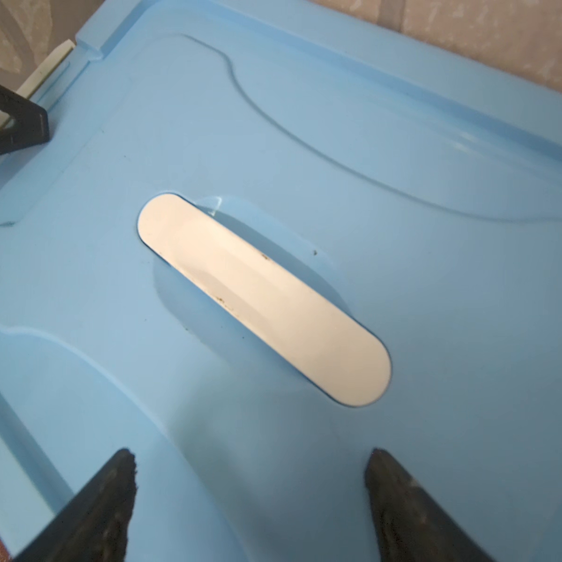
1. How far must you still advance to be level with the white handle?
3.7 centimetres
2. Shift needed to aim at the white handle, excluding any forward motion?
right: 0.7 centimetres / up: 3.3 centimetres
